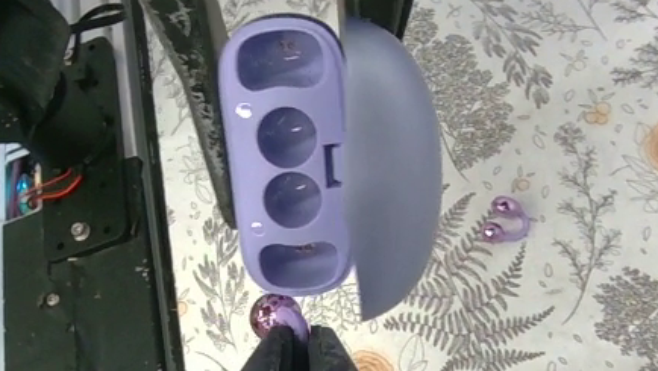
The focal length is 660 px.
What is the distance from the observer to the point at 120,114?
1.758 ft

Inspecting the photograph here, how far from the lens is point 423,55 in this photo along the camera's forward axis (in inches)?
19.13

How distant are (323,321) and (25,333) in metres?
0.224

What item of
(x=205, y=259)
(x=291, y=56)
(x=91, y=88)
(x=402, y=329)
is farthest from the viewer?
(x=91, y=88)

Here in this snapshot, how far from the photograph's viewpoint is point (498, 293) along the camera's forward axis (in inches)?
15.44

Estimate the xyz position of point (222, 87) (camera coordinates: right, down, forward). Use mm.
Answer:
(-23, -21, 142)

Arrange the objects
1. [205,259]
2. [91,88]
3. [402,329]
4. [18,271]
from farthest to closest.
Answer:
[91,88]
[18,271]
[205,259]
[402,329]

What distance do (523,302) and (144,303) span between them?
0.253 m

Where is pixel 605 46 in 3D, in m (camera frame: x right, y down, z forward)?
(0.182, -0.091, 0.451)

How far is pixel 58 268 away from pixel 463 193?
298 millimetres

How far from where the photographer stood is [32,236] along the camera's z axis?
498 millimetres

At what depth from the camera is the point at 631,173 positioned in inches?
15.98

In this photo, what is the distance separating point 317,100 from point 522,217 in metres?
0.295

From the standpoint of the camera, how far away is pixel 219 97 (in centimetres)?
14.9

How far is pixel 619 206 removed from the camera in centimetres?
39.9

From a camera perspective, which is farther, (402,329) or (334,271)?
(402,329)

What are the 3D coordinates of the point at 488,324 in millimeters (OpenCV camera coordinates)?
(94, 83, 384)

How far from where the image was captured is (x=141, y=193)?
19.39 inches

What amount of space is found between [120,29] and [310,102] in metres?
0.490

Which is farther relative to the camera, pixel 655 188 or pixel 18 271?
pixel 18 271

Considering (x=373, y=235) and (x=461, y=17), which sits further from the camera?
(x=461, y=17)

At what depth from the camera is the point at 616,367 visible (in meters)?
0.356

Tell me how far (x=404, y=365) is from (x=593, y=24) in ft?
0.865
